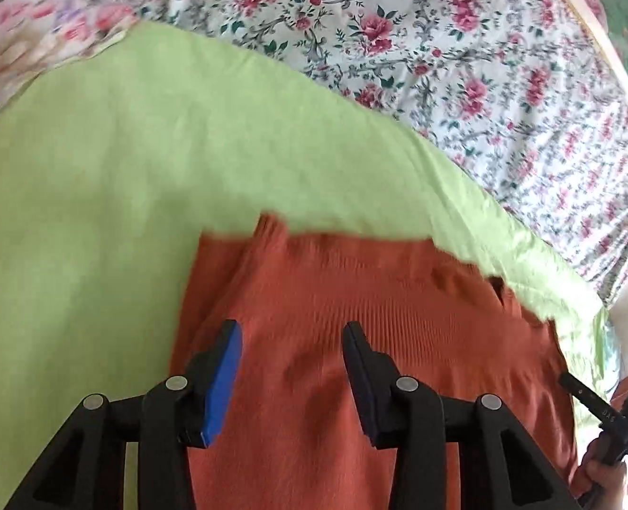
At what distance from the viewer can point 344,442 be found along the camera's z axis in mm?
134

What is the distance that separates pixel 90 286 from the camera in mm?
122

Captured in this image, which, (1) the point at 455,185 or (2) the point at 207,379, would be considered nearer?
(2) the point at 207,379

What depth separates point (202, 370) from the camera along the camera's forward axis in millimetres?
80

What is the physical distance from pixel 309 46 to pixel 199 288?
0.268 m

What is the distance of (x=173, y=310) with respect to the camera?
5.54 inches

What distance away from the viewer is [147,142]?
0.176 m

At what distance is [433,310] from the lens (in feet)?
0.704

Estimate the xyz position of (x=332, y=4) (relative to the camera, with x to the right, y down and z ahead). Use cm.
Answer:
(2.5, -25.1, 21.4)

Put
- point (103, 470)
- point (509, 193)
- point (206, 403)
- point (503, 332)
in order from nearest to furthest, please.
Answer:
1. point (103, 470)
2. point (206, 403)
3. point (503, 332)
4. point (509, 193)

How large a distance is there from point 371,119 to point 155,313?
0.930 feet

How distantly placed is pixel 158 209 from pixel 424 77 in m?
0.305

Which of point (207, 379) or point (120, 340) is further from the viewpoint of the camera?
point (120, 340)

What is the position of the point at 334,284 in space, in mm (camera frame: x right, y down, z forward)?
(13, 18, 183)

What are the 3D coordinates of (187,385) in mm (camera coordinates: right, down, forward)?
(-35, 37, 72)

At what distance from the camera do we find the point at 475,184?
350mm

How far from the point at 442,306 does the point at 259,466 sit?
17.8cm

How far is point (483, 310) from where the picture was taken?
247 mm

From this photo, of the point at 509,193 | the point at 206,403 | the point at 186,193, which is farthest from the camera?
the point at 509,193

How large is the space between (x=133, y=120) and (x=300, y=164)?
0.141 m

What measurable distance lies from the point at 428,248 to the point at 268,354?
0.546 ft

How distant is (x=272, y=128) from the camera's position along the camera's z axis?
0.764 feet

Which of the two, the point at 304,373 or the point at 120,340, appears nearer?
the point at 120,340
